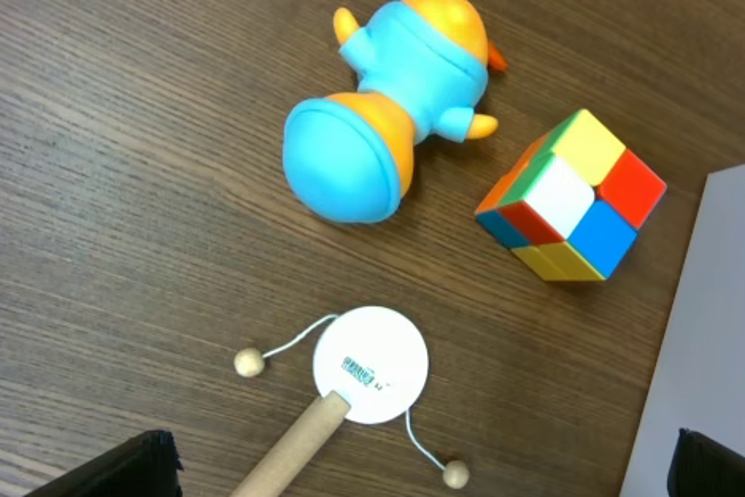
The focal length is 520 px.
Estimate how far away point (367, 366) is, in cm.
22.0
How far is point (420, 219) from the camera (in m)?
0.239
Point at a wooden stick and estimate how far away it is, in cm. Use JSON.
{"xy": [321, 418], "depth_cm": 21.0}
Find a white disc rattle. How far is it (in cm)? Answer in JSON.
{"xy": [370, 358], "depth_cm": 22.1}
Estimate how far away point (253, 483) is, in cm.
20.0
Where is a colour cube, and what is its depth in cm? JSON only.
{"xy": [564, 210], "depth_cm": 20.2}
